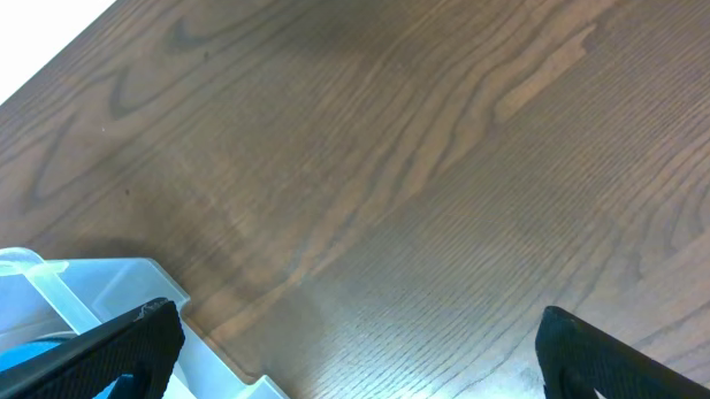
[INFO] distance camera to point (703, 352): 0.311 metres
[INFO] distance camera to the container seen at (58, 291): 0.238 metres
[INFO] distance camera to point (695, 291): 0.313 metres
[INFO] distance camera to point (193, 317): 0.364 metres
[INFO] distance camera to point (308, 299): 0.351 metres
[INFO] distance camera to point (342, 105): 0.353 metres
